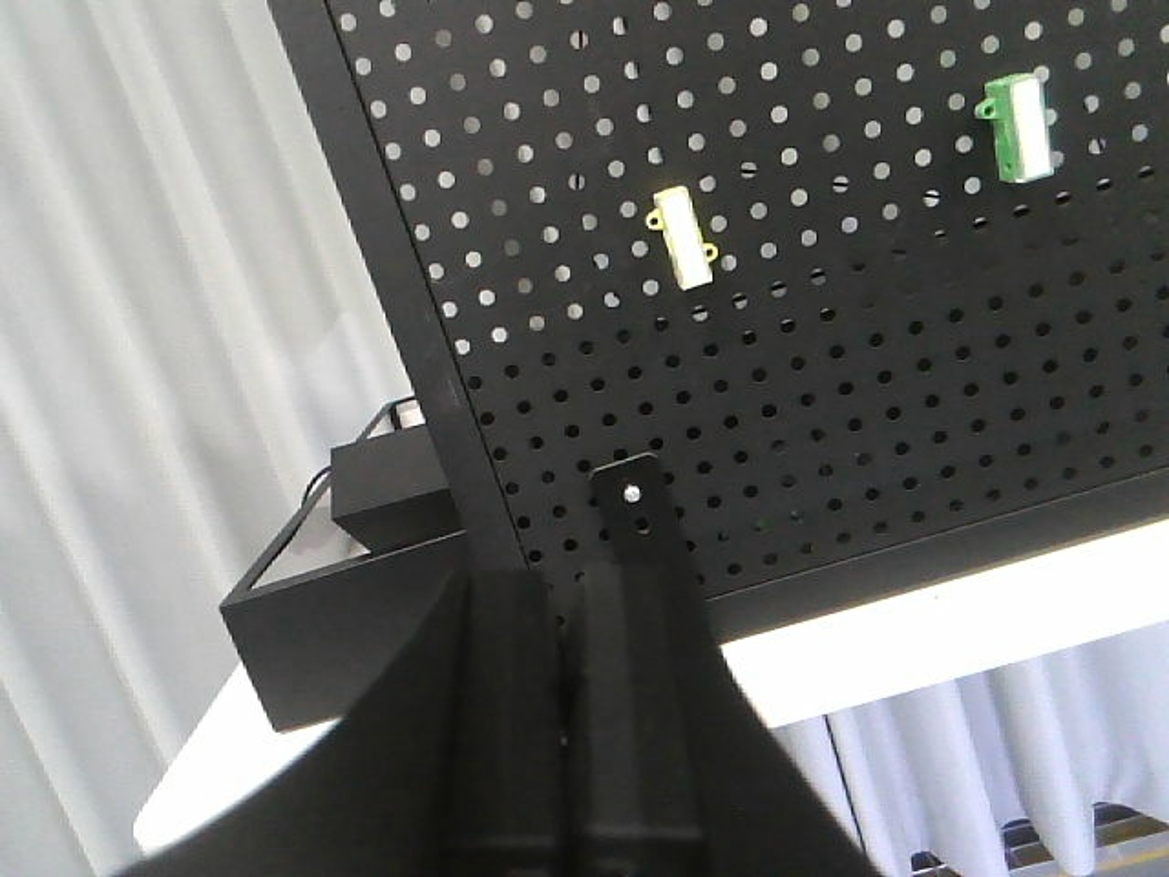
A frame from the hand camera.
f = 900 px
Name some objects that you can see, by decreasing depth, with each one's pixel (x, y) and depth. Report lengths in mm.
1. black box: [389, 492], 430 mm
2. black perforated metal panel: [861, 276], 357 mm
3. yellow and white clip: [673, 216], 339 mm
4. green and white clip: [1014, 105], 325 mm

